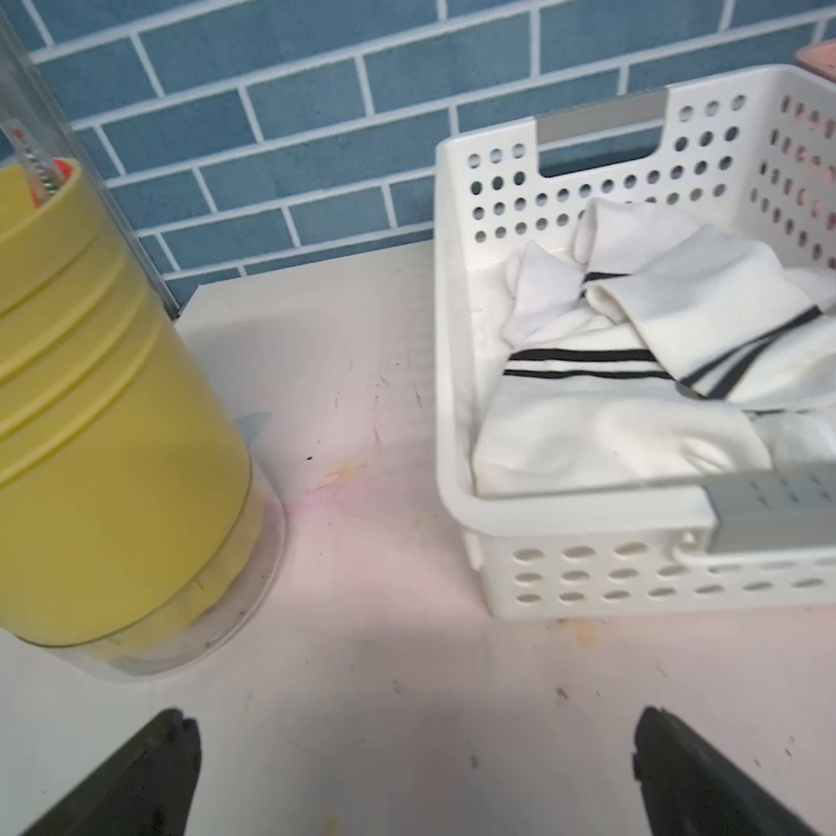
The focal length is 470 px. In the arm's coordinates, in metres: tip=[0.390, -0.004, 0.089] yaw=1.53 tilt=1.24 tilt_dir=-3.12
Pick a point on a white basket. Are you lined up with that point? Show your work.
White basket: at (796, 164)
Going straight down, the gripper lands at: (460, 796)
Error right in the picture ≈ 0.219 m
Error up in the picture ≈ 0.266 m
Picture right, in the arm's axes = (cos(yaw), sin(yaw)) = (cos(1.53), sin(1.53)) = (0.041, 0.999)
Picture up, in the arm's axes = (-sin(yaw), cos(yaw)) = (-0.999, 0.041)
Move = error right * picture right + error up * picture up = 0.219 * (0.041, 0.999) + 0.266 * (-0.999, 0.041) = (-0.257, 0.230) m
New position = tip + move = (0.390, -0.004) + (-0.257, 0.230) = (0.133, 0.226) m
Length of the move = sqrt((-0.257)^2 + 0.230^2) = 0.345 m
Lined up (within 0.02 m)? 0.345 >= 0.02, so no
